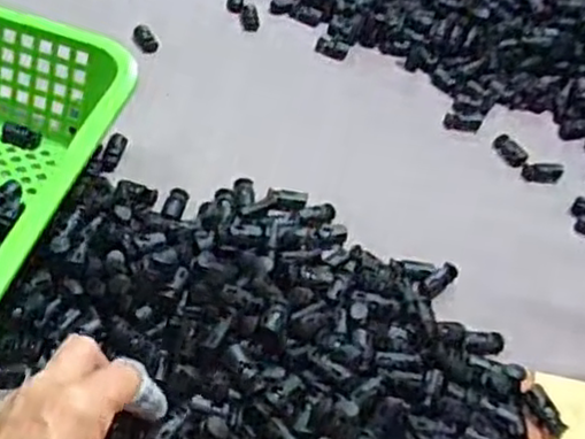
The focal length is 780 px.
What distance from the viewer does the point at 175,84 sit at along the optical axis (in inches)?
23.74

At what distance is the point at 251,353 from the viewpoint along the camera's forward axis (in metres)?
0.42

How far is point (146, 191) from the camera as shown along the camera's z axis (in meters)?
0.50

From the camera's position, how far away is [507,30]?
706 millimetres

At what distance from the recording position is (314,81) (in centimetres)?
64.1

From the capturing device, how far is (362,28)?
2.264 feet

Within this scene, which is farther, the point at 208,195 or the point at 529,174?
the point at 529,174

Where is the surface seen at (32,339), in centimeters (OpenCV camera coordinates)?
(-14.2, 6.6, 40.8)

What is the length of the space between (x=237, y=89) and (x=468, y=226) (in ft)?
0.66

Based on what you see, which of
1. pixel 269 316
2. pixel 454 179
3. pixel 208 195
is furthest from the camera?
pixel 454 179

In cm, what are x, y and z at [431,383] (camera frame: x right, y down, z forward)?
(7.3, 8.9, 43.9)

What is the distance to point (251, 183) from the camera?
0.54 metres

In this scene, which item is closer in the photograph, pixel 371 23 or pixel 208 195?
pixel 208 195

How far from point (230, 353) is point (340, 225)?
0.15m

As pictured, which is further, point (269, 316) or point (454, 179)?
point (454, 179)

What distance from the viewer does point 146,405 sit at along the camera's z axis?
14.65 inches

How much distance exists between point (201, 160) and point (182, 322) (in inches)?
6.21

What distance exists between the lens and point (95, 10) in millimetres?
639

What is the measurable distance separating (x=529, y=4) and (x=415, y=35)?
0.11 metres

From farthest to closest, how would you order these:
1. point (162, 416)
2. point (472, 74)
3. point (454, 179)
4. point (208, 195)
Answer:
point (472, 74) > point (454, 179) > point (208, 195) > point (162, 416)

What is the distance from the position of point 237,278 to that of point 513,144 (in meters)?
0.27

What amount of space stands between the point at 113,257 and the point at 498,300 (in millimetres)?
250

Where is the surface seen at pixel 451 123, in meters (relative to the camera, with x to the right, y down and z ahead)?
(0.119, -0.074, 0.637)
